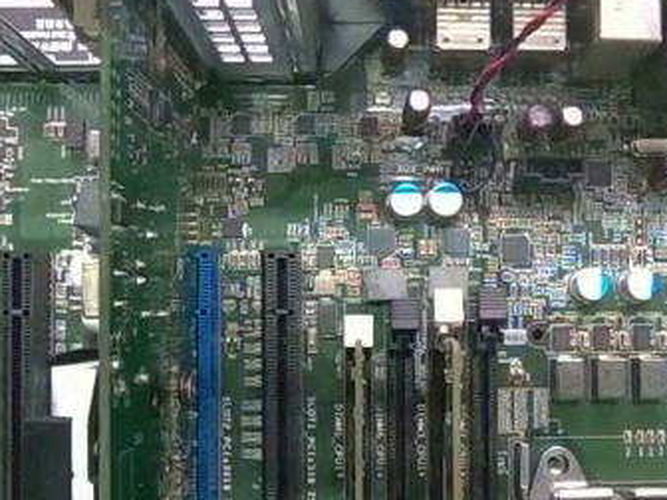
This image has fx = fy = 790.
Estimate how far from the lens point (241, 42) is.
Approximately 0.174 metres.

Give an estimate of the distance between point (195, 395) and point (618, 497).
The distance is about 0.104 metres.

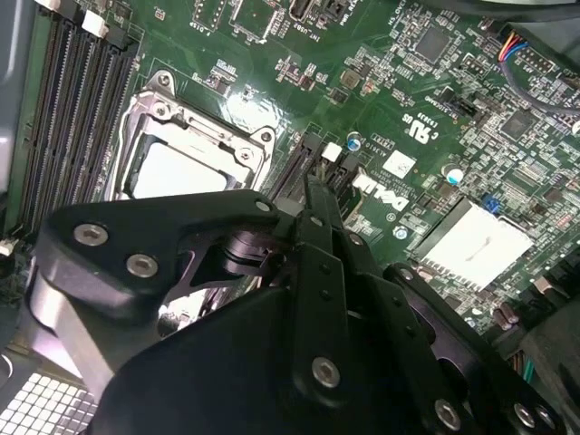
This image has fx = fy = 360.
Estimate how far from the lens point (478, 193) is.
Approximately 0.192 metres.

Give an estimate of the distance between point (68, 35) and point (229, 163).
The distance is about 0.093 metres.

